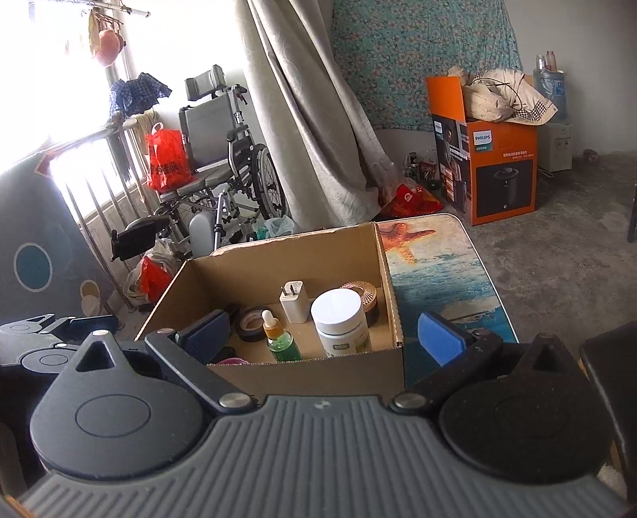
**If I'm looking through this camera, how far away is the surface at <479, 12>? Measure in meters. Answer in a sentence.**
Seen from the camera, the surface at <479, 12> lies at a depth of 1.40 m.

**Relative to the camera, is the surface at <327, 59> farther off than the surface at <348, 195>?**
No

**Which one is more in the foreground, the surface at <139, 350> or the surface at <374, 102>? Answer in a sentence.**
Of the surface at <139, 350> and the surface at <374, 102>, the camera is closer to the surface at <139, 350>.

